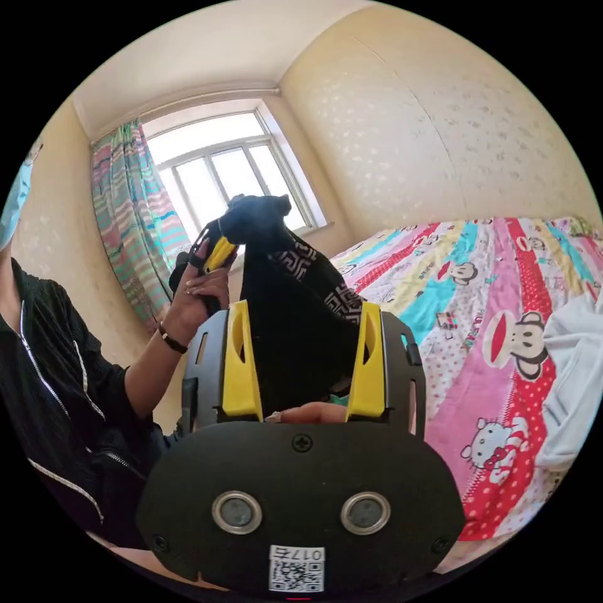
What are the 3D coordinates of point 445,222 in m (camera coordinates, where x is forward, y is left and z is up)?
(1.078, -1.200, 0.721)

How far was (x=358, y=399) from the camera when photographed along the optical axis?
2.44 inches

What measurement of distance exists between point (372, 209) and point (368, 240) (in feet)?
1.48

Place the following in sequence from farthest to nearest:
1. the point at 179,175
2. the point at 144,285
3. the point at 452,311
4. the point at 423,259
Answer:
the point at 179,175
the point at 144,285
the point at 423,259
the point at 452,311

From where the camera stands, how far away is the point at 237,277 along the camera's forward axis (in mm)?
1538

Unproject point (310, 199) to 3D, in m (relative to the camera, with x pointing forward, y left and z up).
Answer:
(1.863, -0.099, 1.289)

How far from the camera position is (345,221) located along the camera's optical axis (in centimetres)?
200.8

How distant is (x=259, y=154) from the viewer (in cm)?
162.2

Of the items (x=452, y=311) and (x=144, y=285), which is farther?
(x=144, y=285)

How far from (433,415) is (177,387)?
167.6 cm

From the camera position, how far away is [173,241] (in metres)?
1.15

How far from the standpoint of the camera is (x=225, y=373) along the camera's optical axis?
6.9cm

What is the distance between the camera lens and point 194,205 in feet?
4.58

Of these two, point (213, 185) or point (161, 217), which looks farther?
point (213, 185)

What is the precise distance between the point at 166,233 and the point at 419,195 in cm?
215.8

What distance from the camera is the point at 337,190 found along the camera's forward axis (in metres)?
1.84

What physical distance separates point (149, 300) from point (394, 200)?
7.622ft

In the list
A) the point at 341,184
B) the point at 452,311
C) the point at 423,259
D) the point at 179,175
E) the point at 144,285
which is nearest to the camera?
the point at 452,311

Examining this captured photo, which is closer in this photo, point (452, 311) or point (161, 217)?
point (452, 311)

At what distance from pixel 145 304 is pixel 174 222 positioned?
714mm

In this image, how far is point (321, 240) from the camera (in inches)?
74.47

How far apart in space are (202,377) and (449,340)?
44.6cm

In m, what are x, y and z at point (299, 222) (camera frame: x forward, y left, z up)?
(2.033, 0.029, 1.056)
